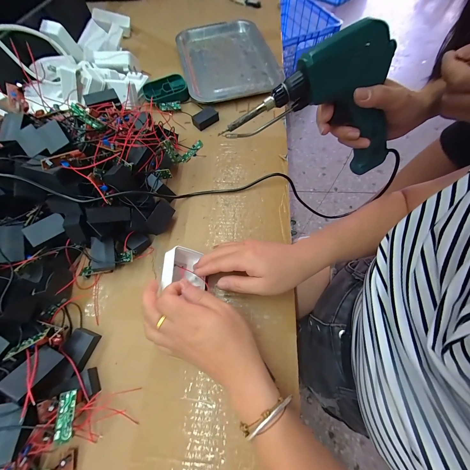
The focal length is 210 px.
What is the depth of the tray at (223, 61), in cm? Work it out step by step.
Edges: (184, 74), (275, 56)
True span ≈ 22.3 cm
Span in pixels = √((275 − 184)² + (74 − 56)²) = 93 px
Depth = focal length × true span / span in pixels = 210 × 22.3 / 93 = 50.4 cm
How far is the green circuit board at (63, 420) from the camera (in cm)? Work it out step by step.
Edges: (68, 390), (62, 444)
True span ≈ 5.7 cm
Span in pixels = √((68 − 62)² + (444 − 390)²) = 54 px
Depth = focal length × true span / span in pixels = 210 × 5.7 / 54 = 22.2 cm
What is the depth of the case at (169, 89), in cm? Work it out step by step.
Edges: (142, 89), (188, 89)
True span ≈ 9.8 cm
Span in pixels = 188 − 142 = 46 px
Depth = focal length × true span / span in pixels = 210 × 9.8 / 46 = 44.7 cm
